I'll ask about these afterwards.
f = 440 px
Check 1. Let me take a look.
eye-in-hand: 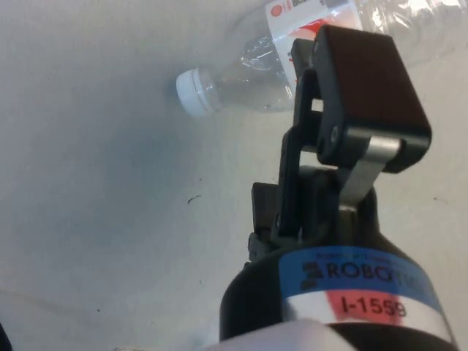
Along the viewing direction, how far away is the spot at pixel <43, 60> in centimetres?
32.0 centimetres
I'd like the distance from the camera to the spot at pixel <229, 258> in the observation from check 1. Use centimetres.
46.8 centimetres
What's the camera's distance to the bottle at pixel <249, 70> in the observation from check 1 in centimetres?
27.3 centimetres
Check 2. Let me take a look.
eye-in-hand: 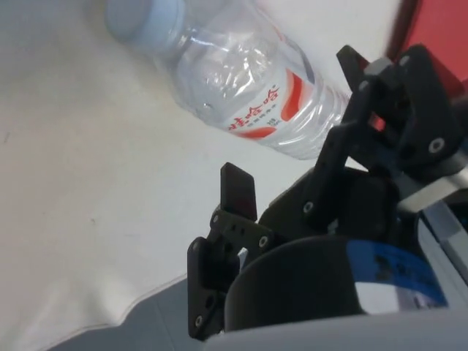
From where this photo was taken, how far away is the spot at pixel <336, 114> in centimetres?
30.2 centimetres
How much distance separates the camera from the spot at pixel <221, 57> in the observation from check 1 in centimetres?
32.1 centimetres
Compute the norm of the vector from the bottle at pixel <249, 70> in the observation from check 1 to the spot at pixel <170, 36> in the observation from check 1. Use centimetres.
7.3 centimetres
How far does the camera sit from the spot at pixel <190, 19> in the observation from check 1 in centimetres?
30.3 centimetres
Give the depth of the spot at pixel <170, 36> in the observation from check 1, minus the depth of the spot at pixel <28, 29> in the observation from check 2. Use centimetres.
10.1 centimetres
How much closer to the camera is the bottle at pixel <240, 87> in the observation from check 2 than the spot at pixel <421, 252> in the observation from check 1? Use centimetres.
24.1 centimetres
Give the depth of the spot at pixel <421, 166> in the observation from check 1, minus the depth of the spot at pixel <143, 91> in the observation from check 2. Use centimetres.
11.0 centimetres
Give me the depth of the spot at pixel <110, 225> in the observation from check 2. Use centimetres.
42.2 centimetres
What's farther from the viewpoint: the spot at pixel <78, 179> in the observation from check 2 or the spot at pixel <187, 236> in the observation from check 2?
the spot at pixel <187, 236> in the observation from check 2
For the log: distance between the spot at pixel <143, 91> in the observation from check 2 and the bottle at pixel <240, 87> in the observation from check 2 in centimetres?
8.4 centimetres
